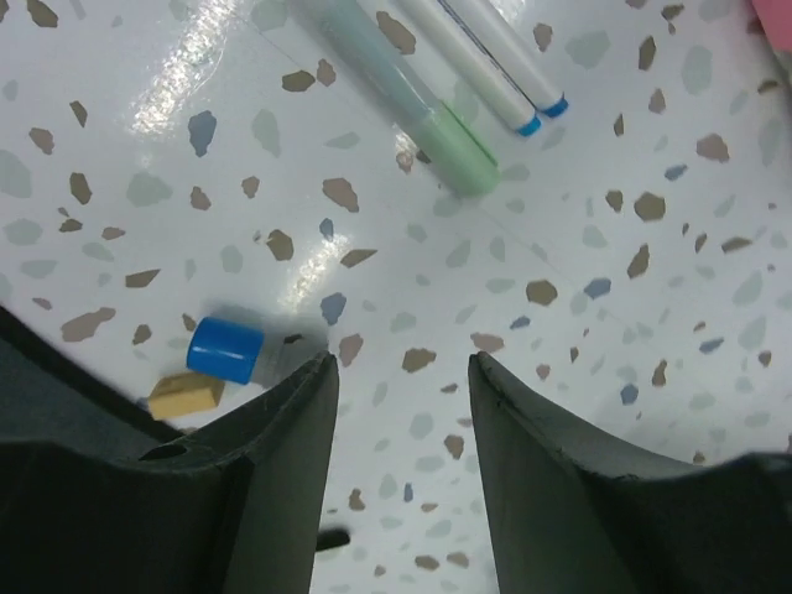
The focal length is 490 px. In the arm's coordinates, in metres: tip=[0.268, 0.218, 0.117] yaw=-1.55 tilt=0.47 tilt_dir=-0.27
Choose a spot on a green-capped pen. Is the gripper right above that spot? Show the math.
Green-capped pen: pixel (421, 118)
Where the gripper would land: (373, 252)
Offset right in the image ≈ 0.023 m
Offset up in the image ≈ 0.064 m
Image right, in the arm's axes = (cos(yaw), sin(yaw)) = (cos(-1.55), sin(-1.55)) = (0.021, -1.000)
Image up, in the arm's axes = (-sin(yaw), cos(yaw)) = (1.000, 0.021)
Move = offset right * image right + offset up * image up = 0.023 * (0.021, -1.000) + 0.064 * (1.000, 0.021) = (0.064, -0.022) m
Target = tip + move = (0.268, 0.218) + (0.064, -0.022) = (0.332, 0.196) m
Length of the move = sqrt(0.064^2 + (-0.022)^2) = 0.068 m
Lined up (within 0.02 m)? 0.068 >= 0.02, so no
